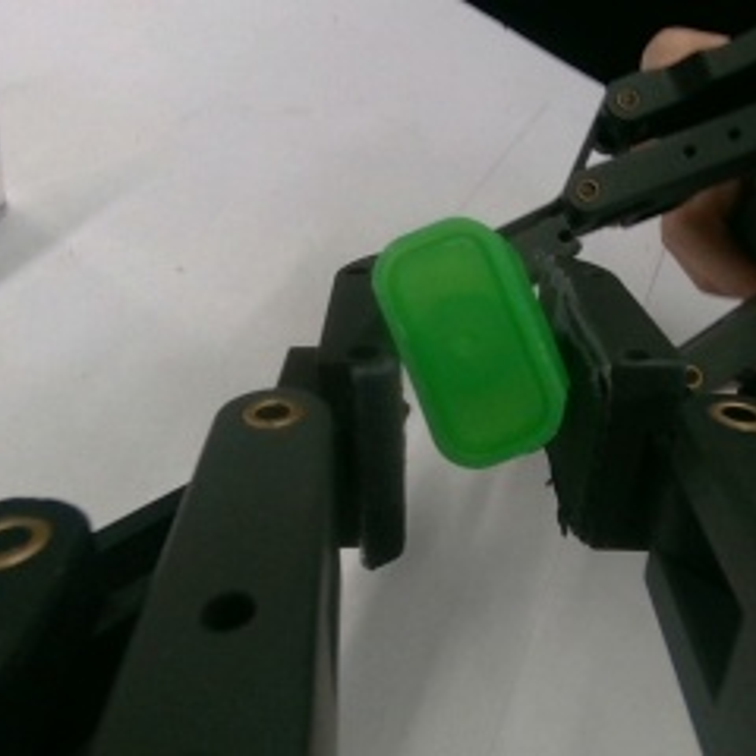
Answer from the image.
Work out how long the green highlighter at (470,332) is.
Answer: 0.030 m
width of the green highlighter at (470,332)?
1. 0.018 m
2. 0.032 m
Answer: 1. 0.018 m
